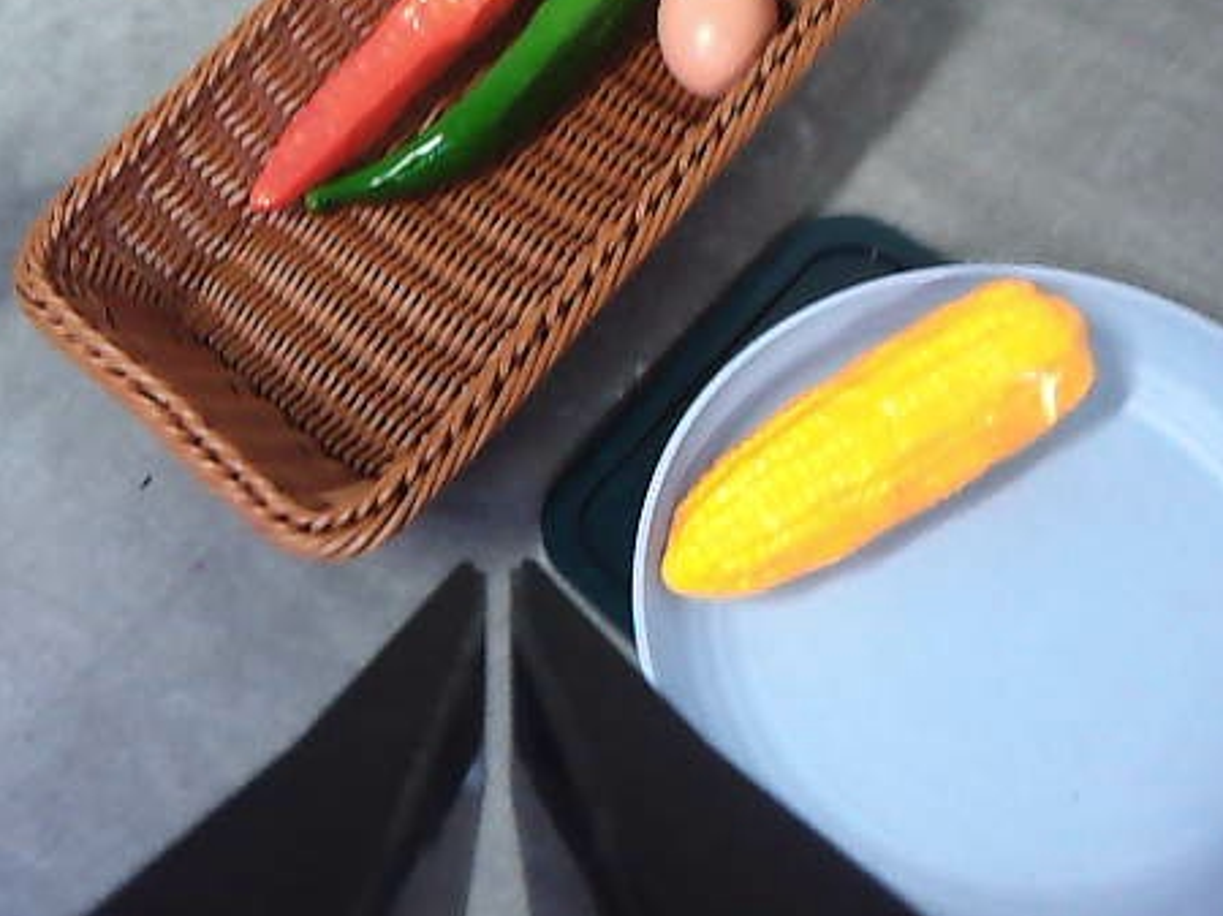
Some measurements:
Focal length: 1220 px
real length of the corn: 137 millimetres
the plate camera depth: 323 millimetres
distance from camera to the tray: 407 millimetres
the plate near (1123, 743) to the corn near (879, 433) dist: 101 millimetres
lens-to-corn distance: 335 millimetres
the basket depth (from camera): 378 millimetres
